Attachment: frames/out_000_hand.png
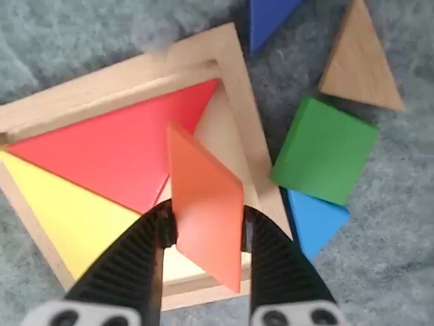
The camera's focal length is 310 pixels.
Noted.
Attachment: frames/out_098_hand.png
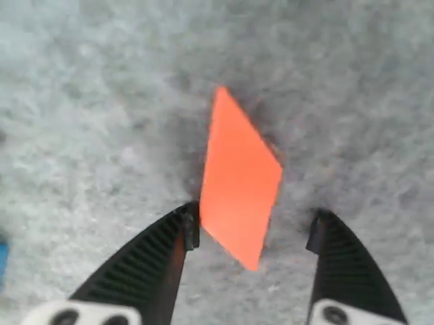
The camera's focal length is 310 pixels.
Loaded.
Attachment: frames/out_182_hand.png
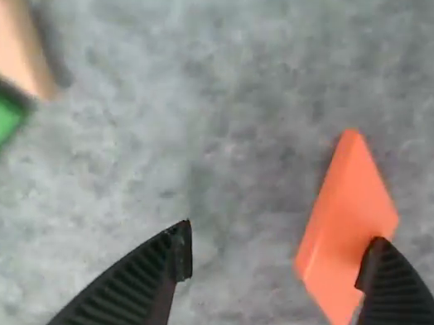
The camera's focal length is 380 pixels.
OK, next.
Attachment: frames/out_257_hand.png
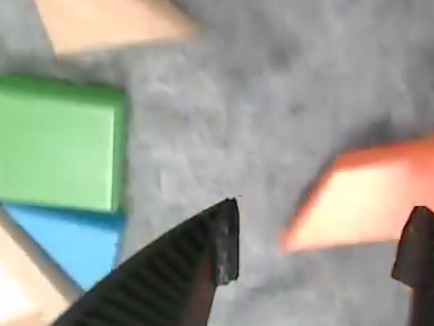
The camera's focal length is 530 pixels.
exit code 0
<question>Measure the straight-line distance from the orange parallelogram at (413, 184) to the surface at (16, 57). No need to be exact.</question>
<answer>111 millimeters</answer>
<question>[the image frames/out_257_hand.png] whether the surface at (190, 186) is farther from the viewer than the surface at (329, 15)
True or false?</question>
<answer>true</answer>
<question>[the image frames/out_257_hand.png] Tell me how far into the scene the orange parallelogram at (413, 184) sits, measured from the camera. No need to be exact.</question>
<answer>142 millimeters</answer>
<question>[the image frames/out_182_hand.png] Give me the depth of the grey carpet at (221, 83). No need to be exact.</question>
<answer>106 millimeters</answer>
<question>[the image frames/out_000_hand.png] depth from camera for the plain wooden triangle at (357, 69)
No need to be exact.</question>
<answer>117 millimeters</answer>
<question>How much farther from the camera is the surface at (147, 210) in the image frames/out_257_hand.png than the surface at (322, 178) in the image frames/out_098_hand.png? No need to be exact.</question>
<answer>53 millimeters</answer>
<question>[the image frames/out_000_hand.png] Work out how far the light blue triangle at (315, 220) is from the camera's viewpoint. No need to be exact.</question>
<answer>144 millimeters</answer>
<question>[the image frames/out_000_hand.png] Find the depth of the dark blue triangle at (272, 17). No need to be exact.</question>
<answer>110 millimeters</answer>
